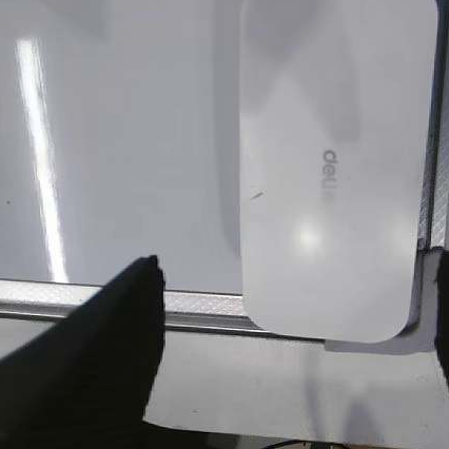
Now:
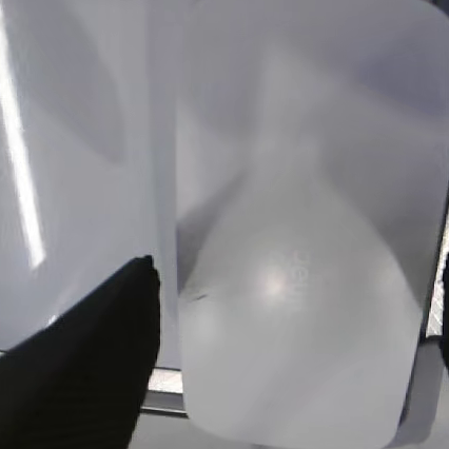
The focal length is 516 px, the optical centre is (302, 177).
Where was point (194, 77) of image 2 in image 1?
[251, 30]
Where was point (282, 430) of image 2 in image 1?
[319, 316]
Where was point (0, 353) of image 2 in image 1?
[88, 289]
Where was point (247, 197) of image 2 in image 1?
[288, 114]
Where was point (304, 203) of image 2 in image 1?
[329, 116]
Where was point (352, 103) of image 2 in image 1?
[360, 41]
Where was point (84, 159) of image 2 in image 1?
[164, 117]
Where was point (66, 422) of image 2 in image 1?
on the gripper
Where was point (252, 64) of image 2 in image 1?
[290, 18]
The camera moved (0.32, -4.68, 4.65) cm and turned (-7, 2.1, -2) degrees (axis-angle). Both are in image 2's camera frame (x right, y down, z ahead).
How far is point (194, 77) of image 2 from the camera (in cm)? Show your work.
Match in image 1: (251, 30)
Lens distortion: small
With the camera's turn undone = (251, 30) rotated by (7, -2.1, 2) degrees = (236, -44)
Shift in y = -44 - 77 = -121 px
Pixels from centre = -44 - 177 = -221 px
Depth = (focal length * move down - pixels from centre * move ahead) / shift = (516 * (-4.68) - (-221) * 4.65) / (-121) = (-2414.88 - (-1027.65)) / (-121) = -1387.23 / (-121) = 11.5 cm
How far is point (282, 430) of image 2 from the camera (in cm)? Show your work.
Match in image 1: (319, 316)
Lens distortion: small
With the camera's turn undone = (319, 316) rotated by (7, -2.1, 2) degrees = (296, 250)
Shift in y = 250 - 430 = -180 px
Pixels from centre = 250 - 177 = 73 px
Depth = (focal length * move down - pixels from centre * move ahead) / shift = (516 * (-4.68) - 73 * 4.65) / (-180) = (-2414.88 - 339.45) / (-180) = -2754.33 / (-180) = 15.3 cm
